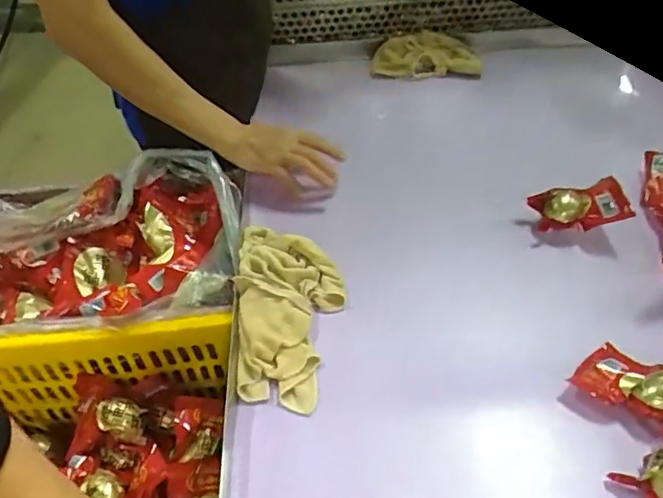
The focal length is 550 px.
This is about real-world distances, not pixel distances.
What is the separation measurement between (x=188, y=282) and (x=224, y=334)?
7.7 centimetres

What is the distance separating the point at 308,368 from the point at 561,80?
2.517 ft

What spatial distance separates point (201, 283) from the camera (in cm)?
66.9

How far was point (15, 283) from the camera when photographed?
75.6 centimetres

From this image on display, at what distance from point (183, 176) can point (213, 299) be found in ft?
0.750

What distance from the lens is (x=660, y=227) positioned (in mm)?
697

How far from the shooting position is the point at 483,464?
513mm

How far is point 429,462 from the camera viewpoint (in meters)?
0.528

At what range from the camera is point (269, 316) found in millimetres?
607

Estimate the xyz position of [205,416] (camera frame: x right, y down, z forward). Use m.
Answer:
(-0.155, 0.206, 0.682)

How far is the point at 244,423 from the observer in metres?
0.556

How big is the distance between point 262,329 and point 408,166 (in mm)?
775

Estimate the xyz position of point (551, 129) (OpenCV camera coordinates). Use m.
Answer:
(0.455, -0.246, 1.143)

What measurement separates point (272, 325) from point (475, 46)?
2.015 feet

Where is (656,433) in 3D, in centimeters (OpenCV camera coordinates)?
(29.1, 16.5, 49.5)

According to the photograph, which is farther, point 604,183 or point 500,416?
point 604,183

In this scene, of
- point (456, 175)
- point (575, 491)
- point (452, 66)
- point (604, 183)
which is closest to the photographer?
point (575, 491)

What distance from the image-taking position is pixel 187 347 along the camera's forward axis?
2.258 ft

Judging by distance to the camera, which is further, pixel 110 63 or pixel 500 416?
pixel 110 63

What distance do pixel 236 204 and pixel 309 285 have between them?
0.183 m

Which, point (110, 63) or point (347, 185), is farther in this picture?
point (347, 185)

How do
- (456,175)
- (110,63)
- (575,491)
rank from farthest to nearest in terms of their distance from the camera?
1. (456,175)
2. (110,63)
3. (575,491)

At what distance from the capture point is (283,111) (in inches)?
40.97
